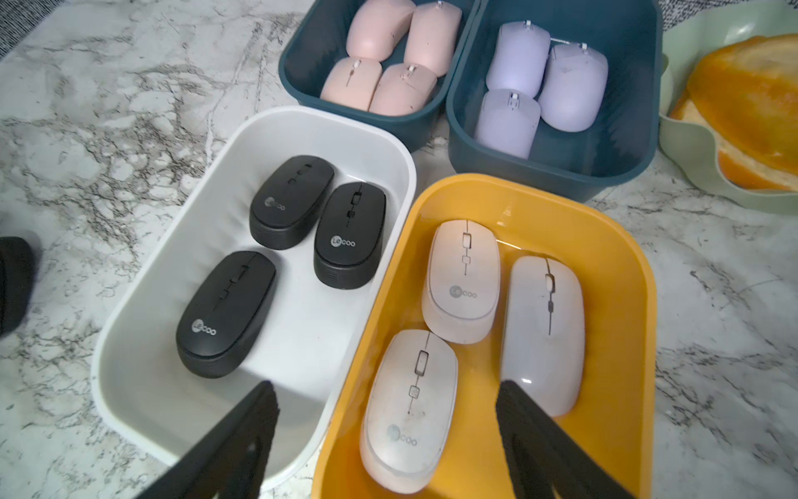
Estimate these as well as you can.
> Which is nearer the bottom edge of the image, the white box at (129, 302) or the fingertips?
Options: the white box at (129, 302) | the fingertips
the fingertips
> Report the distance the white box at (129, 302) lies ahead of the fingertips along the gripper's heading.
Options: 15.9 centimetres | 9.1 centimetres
9.1 centimetres
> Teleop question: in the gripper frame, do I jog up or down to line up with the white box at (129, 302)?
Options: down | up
down
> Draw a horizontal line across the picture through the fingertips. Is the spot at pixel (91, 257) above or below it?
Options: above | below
above
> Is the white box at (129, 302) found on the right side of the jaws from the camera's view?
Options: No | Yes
No
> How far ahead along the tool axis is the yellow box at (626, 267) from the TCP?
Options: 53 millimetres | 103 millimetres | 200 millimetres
103 millimetres
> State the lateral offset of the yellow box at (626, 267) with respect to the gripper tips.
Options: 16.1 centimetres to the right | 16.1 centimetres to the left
16.1 centimetres to the right
